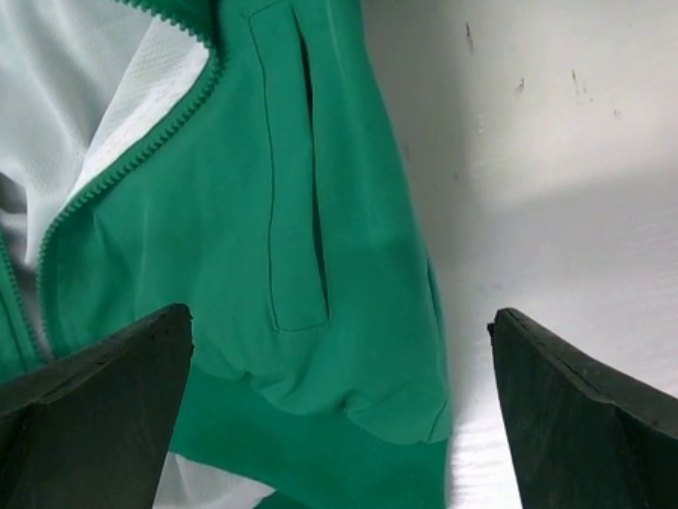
What is the distance between the camera and the pocket at (296, 175)?
A) 2.0 in B) 16.8 in C) 4.1 in D) 8.3 in
Answer:
D
What's the camera depth reading for pixel (50, 222)?
A) 1.6 in B) 3.1 in C) 5.8 in D) 11.0 in
Answer:
D
Are the camera and pixel (503, 505) separated by more than 4 in?
A) Yes B) No
Answer:
A
Estimate the camera's range to pixel (372, 437).
A) 6.3 in B) 9.3 in C) 13.8 in D) 4.3 in
Answer:
B
